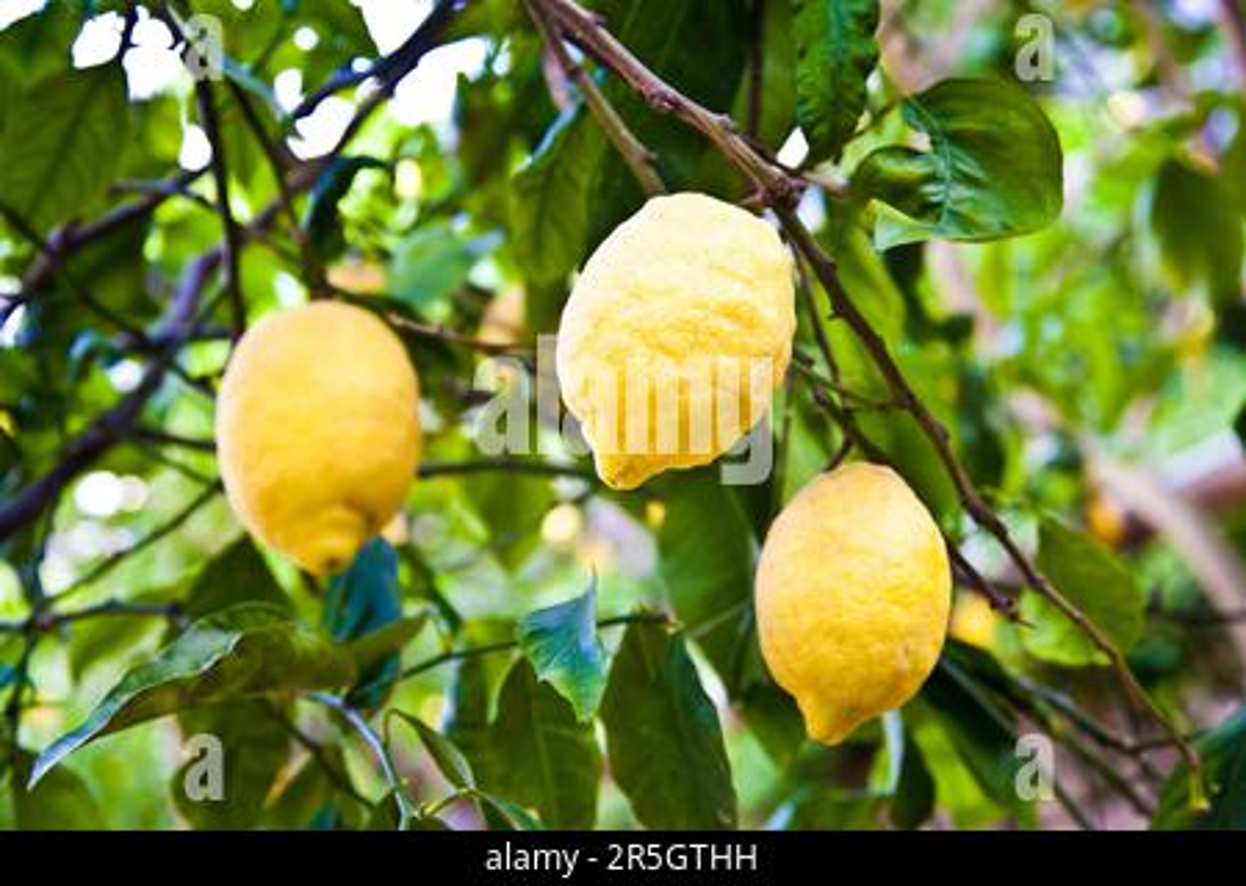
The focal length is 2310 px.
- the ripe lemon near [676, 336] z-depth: 673 mm.
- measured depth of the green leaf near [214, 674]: 773 mm.
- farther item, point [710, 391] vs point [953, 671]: Point [953, 671].
